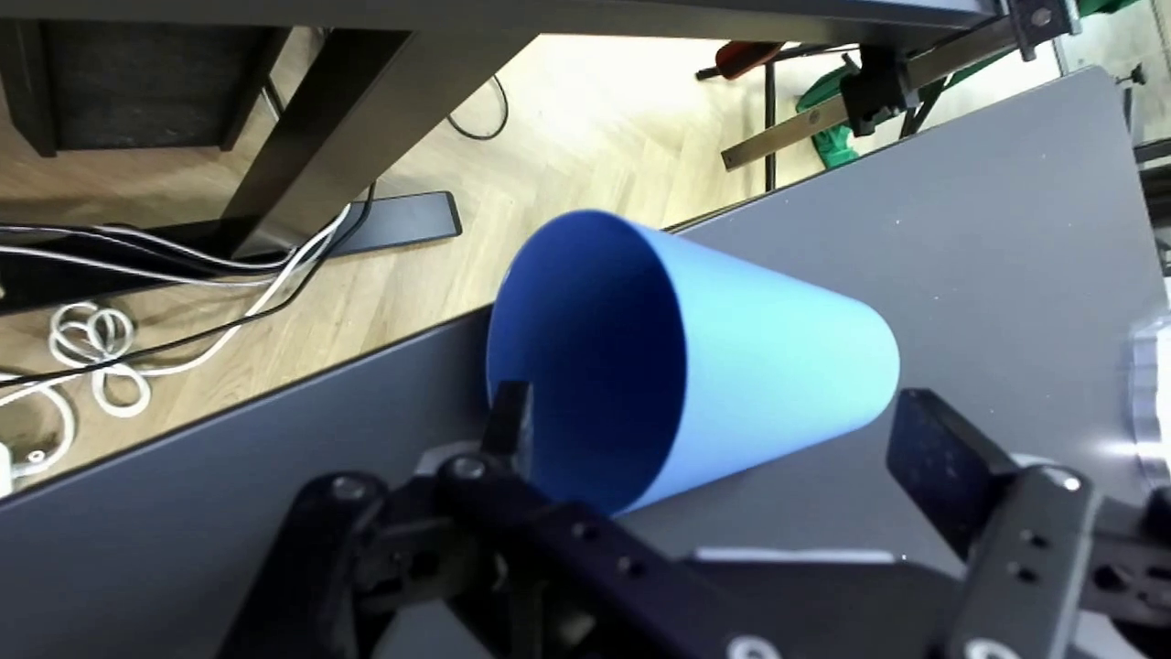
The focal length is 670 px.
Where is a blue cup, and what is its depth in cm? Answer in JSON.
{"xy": [701, 364], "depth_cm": 15.9}
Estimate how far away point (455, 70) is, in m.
0.408
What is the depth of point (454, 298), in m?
1.053
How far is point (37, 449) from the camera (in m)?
0.732
